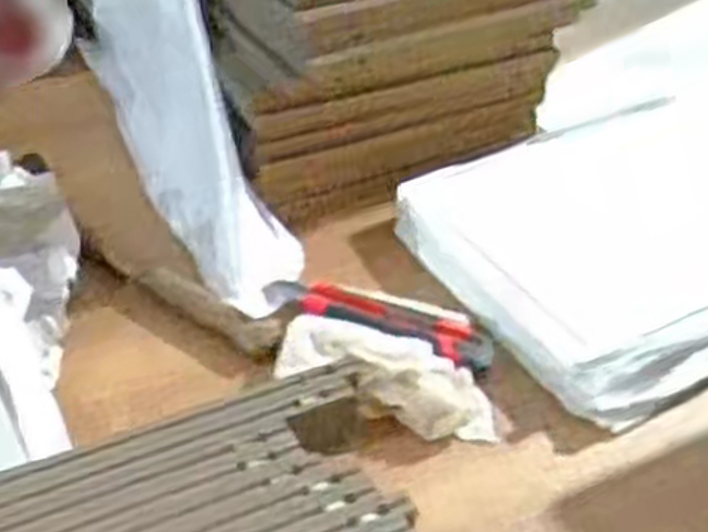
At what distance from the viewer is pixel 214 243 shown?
83.1cm

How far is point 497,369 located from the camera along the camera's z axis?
0.79 meters

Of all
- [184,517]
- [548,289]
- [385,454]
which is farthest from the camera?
[548,289]

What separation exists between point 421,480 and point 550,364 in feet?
0.41

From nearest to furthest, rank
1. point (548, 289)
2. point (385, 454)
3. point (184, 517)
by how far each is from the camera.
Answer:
point (184, 517), point (385, 454), point (548, 289)

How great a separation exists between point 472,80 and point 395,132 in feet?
0.25

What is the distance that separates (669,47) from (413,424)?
83.4cm

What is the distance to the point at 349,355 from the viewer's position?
741 mm

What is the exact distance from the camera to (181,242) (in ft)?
2.81

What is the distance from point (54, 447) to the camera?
0.65 metres

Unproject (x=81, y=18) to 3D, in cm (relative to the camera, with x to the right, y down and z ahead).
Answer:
(-26.3, -23.9, 104.9)

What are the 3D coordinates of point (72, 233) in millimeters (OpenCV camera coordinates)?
(-204, -24, 793)

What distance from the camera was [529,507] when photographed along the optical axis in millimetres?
724

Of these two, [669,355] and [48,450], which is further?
[669,355]

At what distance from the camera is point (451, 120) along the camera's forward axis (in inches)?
36.08

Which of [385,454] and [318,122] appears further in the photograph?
[318,122]

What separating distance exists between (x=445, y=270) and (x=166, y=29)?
0.31m

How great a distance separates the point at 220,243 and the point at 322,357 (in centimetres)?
14.1

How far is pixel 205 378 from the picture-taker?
0.76m

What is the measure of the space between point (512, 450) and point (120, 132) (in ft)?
1.50

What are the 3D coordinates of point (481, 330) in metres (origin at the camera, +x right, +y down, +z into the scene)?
(0.092, 0.047, 0.819)

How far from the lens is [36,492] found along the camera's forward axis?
608mm
